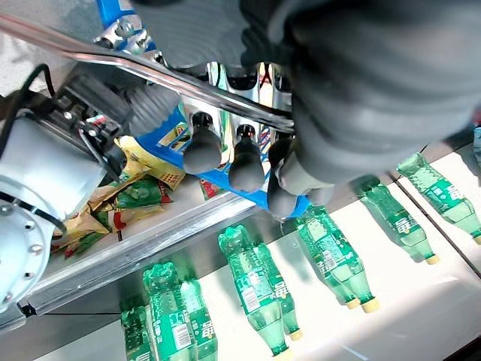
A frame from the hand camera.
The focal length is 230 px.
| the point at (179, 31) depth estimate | 71 mm |
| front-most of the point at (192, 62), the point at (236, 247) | the point at (192, 62) |
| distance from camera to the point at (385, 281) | 567 mm |
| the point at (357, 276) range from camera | 389 mm |
